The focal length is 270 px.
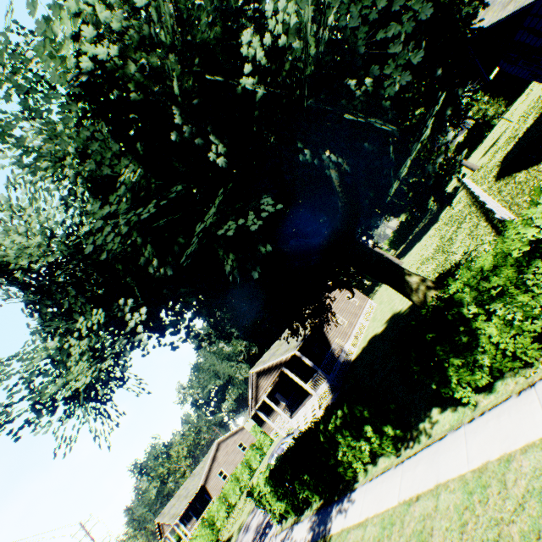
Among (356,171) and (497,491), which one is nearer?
(356,171)

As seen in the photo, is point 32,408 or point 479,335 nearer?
point 32,408

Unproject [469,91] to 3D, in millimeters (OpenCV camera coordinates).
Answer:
(4866, -4410, 6641)

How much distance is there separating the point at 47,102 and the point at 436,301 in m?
9.08

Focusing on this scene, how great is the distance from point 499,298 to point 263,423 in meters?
36.8

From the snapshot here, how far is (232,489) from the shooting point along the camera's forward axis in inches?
1222

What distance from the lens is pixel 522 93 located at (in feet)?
127

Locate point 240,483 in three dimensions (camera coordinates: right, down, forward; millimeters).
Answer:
(-3550, 25150, 32000)

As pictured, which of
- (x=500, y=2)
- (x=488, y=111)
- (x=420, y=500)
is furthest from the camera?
(x=488, y=111)

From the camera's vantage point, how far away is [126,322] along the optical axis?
6359 mm

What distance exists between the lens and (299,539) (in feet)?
33.1

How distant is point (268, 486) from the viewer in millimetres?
12320

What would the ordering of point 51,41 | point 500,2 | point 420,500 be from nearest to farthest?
point 51,41 → point 420,500 → point 500,2

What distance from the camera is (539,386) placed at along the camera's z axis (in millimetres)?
5105

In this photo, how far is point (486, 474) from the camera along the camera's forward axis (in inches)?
193

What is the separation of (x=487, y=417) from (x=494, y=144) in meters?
38.2

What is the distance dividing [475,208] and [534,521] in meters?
19.8

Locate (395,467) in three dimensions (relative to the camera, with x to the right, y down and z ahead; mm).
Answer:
(3493, 5482, 7578)

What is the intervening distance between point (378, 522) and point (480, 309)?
19.0ft

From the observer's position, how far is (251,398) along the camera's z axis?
1050 inches

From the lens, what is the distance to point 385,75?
534 centimetres

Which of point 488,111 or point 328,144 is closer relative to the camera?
point 328,144

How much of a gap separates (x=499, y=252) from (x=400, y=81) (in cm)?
395
